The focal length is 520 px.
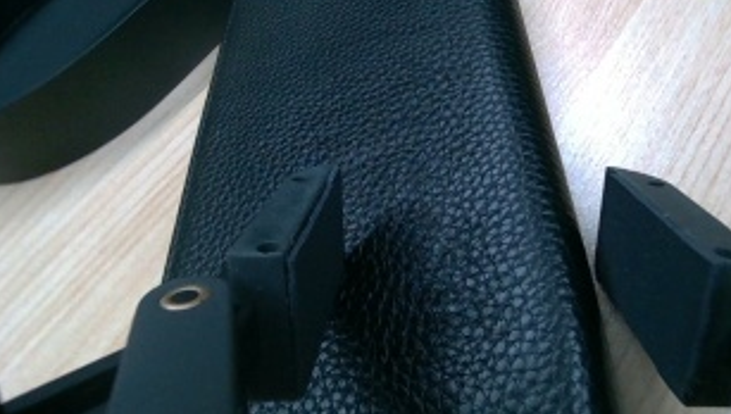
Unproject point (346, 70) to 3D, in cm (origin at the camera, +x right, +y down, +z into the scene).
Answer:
(-0.5, -3.6, 13.4)

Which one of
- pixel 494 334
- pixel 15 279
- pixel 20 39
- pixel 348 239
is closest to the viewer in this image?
pixel 494 334

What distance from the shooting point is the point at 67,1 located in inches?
11.12

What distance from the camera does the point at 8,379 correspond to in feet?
0.522

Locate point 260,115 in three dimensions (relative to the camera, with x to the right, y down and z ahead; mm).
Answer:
(-27, -25, 140)

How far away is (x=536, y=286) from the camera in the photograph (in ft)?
0.263

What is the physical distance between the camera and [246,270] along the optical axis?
70 millimetres

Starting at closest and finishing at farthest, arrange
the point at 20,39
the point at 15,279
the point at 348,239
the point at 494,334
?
1. the point at 494,334
2. the point at 348,239
3. the point at 15,279
4. the point at 20,39

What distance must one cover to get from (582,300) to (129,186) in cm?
15.5

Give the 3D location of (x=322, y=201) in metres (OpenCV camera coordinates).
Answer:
(-0.007, -0.001, 0.085)

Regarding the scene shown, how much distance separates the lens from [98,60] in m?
0.181

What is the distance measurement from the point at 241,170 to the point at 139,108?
9.2cm

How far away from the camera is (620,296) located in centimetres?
8.4

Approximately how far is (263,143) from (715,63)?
11.4 centimetres

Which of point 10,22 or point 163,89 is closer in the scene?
point 163,89

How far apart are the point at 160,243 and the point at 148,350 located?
0.110 meters

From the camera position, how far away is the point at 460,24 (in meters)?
0.122

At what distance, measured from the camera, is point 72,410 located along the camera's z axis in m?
0.067

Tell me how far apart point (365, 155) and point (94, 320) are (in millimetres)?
100

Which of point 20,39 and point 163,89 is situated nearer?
point 163,89

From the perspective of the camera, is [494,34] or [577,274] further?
[494,34]

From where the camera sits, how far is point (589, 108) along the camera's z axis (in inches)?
4.91
